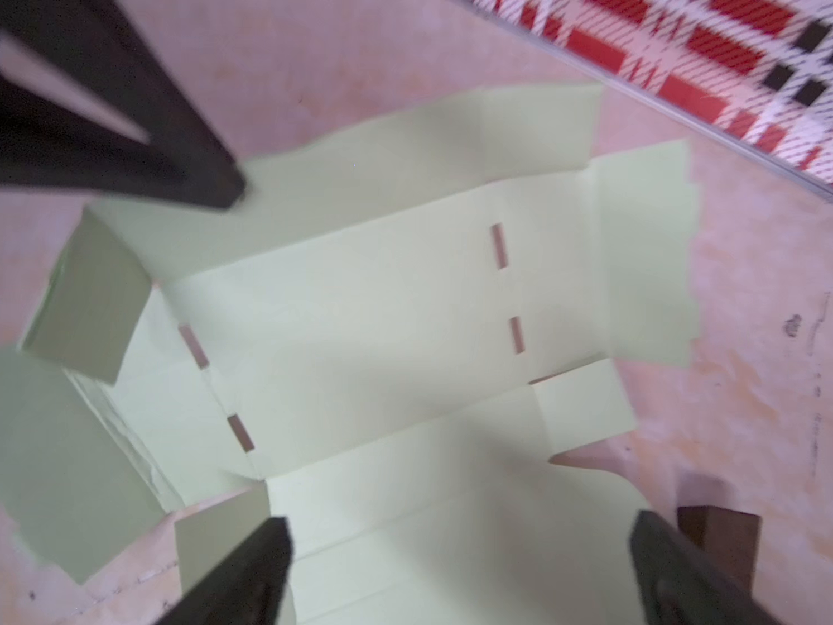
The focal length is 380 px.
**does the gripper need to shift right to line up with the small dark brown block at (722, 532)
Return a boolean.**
True

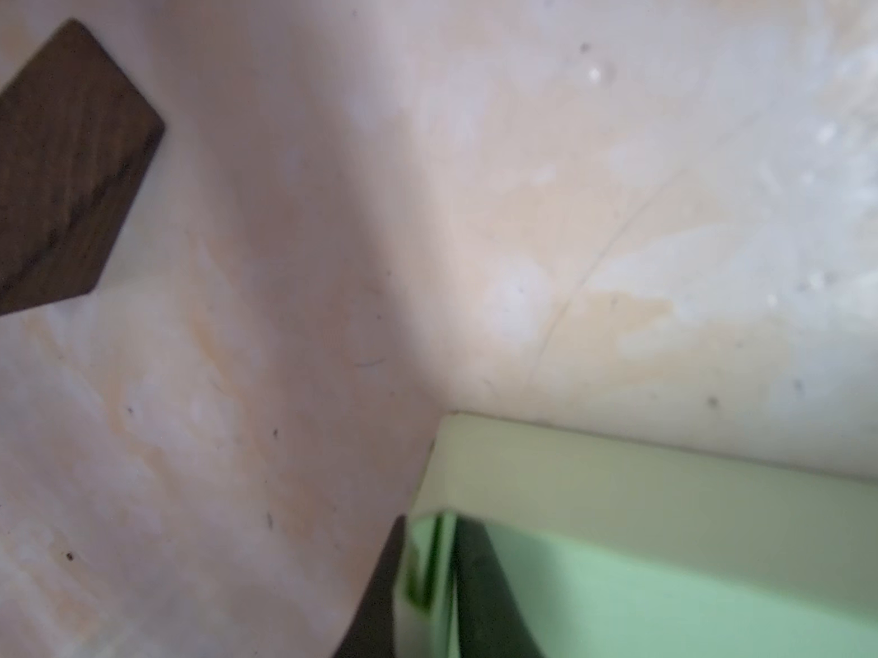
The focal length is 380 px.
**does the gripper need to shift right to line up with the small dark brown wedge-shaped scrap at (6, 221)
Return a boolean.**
False

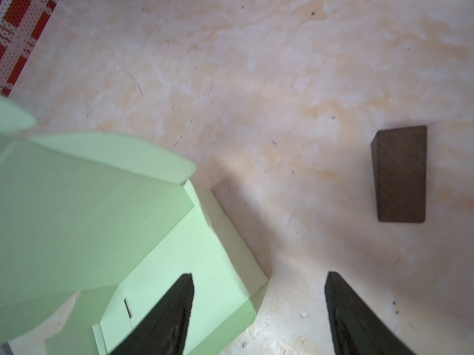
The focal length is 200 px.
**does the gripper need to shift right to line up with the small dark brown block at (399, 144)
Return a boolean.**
True

